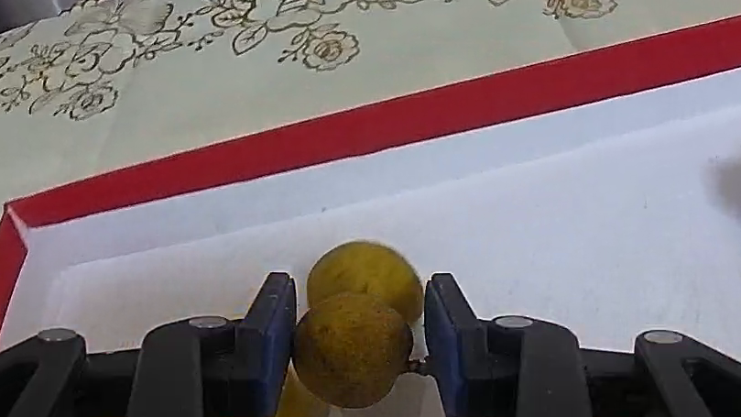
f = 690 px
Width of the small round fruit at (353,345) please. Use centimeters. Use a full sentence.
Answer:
The small round fruit at (353,345) is approximately 2.4 cm in width.
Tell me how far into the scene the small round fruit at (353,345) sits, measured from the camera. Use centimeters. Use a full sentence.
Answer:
In this image, the depth of the small round fruit at (353,345) is roughly 13.9 cm.
